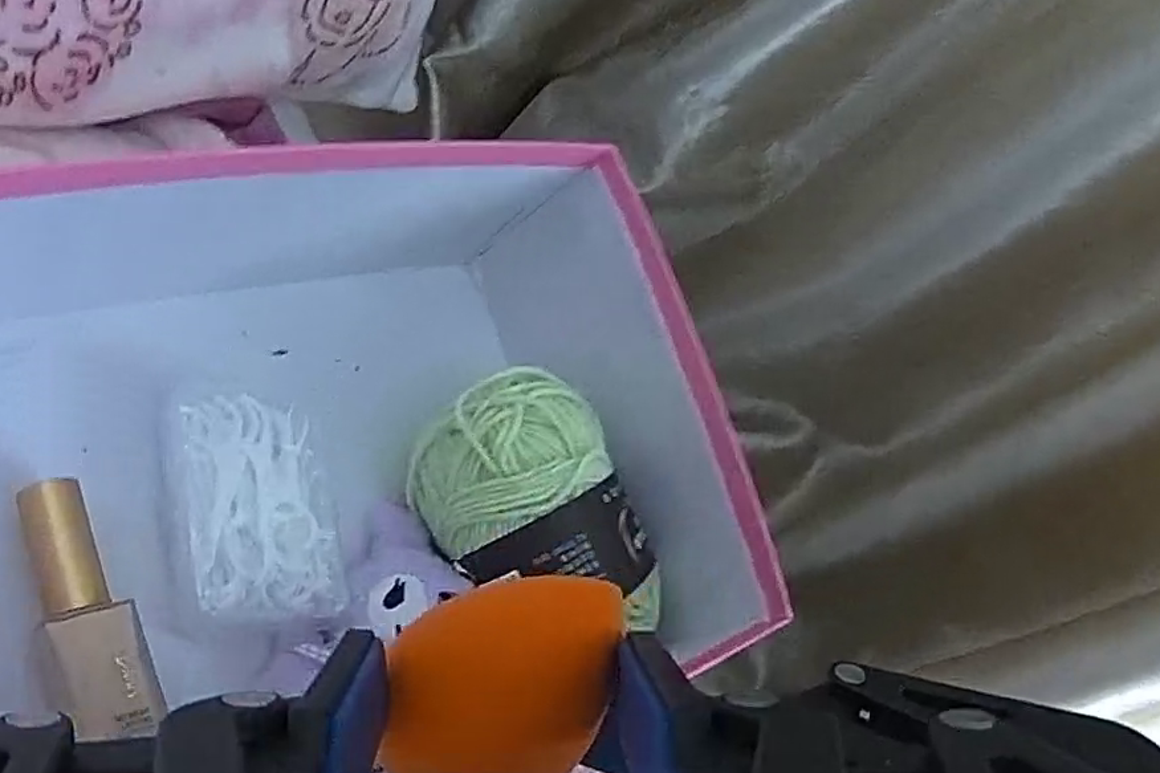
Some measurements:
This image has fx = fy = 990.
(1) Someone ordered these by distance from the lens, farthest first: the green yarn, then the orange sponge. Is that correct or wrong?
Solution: correct
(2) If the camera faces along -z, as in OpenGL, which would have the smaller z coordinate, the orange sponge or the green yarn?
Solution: the green yarn
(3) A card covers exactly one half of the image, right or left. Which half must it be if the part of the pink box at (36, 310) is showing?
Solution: right
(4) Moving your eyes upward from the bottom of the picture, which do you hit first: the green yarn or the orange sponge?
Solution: the orange sponge
